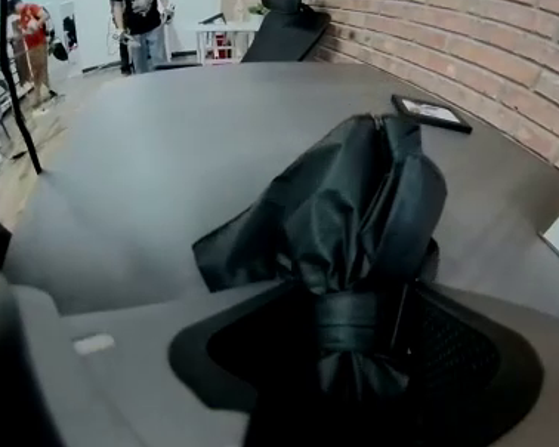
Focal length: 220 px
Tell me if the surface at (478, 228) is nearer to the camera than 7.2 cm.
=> Nope
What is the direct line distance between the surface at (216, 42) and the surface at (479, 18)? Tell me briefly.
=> Estimated: 162.8 cm.
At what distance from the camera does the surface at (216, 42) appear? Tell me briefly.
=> 129.5 cm.
